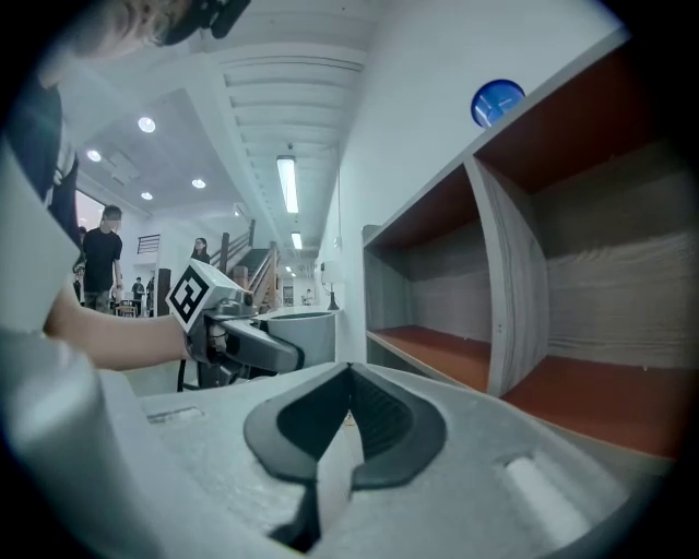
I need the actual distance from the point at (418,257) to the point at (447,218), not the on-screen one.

15.9 cm.

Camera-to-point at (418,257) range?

38.7 cm.

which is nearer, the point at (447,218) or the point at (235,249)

The point at (447,218).

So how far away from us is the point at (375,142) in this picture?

64.3 cm.

